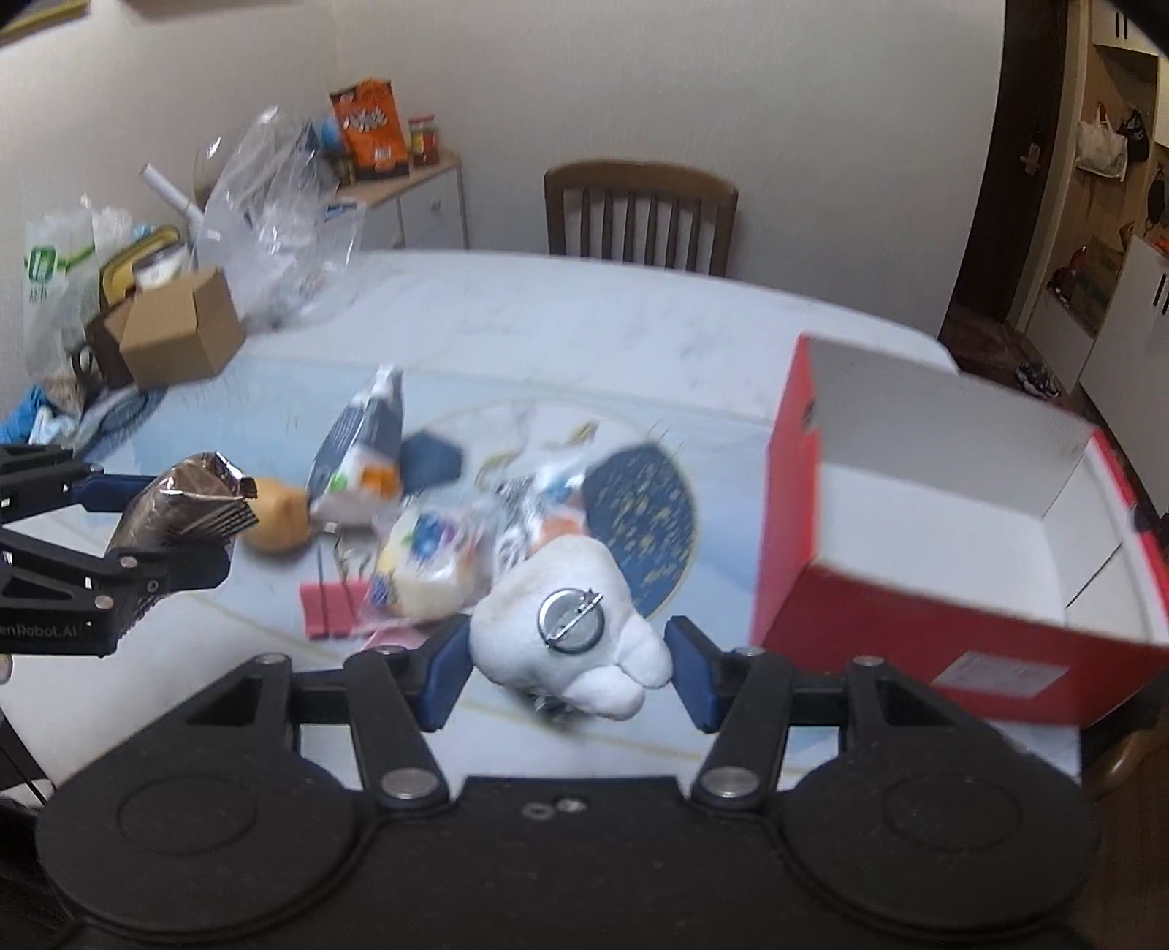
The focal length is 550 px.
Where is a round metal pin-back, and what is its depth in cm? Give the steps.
Location: (575, 644)
Opposite edges: (571, 587), (571, 655)
Apparent span = 655 − 587 = 68 px
Actual span ≈ 1.8 cm
Distance from the camera = focal length × actual span ÷ apparent span = 550 × 1.8 ÷ 68 = 14.6 cm
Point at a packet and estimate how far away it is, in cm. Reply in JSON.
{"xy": [177, 508], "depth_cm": 16.9}
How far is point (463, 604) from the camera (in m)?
0.290
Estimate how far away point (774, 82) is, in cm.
86.9
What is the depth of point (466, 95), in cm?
105.5
